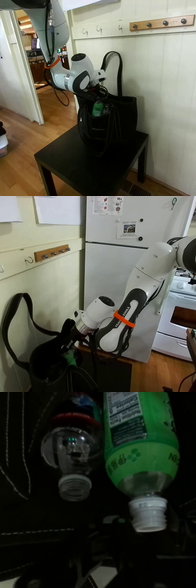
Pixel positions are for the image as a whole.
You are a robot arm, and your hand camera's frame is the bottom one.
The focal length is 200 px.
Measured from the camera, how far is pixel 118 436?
15.1 cm

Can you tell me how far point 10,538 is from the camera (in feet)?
0.608

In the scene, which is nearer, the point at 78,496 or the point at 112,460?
the point at 112,460

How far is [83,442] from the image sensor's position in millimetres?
177

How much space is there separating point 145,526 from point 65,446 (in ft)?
0.312

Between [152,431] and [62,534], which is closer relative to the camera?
[152,431]

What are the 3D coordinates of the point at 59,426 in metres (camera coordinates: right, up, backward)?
(-0.033, 0.056, -0.178)

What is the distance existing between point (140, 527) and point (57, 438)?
102mm

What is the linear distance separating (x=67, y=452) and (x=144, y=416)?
7.1cm

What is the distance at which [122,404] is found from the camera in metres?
0.156

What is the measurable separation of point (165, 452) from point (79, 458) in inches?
2.94

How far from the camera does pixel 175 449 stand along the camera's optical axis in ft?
0.477

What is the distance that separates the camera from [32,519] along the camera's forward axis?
195 mm

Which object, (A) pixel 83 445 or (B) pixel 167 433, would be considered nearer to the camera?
(B) pixel 167 433

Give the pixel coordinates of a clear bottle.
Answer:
(73,460)

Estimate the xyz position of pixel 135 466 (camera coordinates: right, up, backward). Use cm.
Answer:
(2.8, 1.7, -14.5)

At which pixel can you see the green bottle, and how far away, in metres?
(143,449), 0.141 metres

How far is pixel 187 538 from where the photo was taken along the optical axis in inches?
4.46

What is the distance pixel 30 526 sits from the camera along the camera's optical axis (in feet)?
0.629
